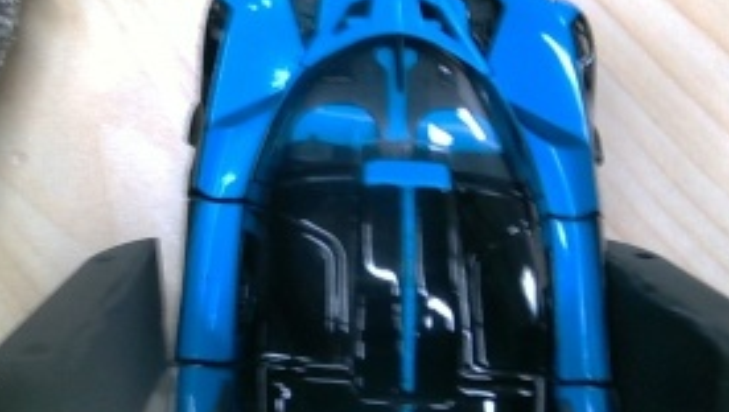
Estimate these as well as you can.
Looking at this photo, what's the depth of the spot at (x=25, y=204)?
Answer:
107 mm.
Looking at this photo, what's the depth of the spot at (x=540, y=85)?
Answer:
98 mm.
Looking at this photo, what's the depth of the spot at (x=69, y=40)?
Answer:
122 mm.
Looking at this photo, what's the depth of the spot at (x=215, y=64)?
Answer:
93 mm.
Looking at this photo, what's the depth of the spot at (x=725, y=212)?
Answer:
119 mm.
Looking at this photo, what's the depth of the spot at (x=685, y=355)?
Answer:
68 mm.
